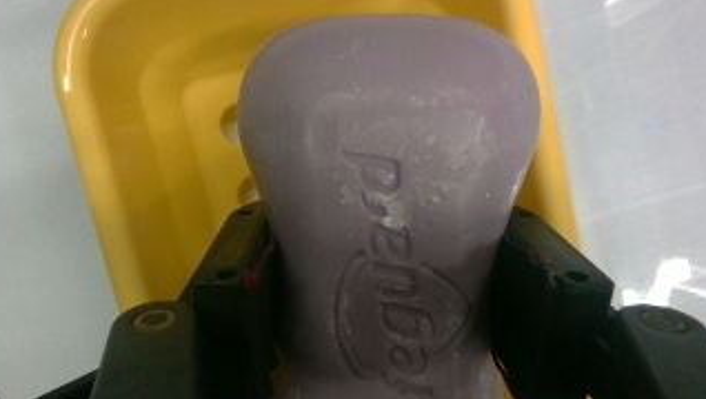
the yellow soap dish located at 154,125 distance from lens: 10.8 cm
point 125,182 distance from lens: 9.4 cm
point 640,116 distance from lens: 13.7 cm
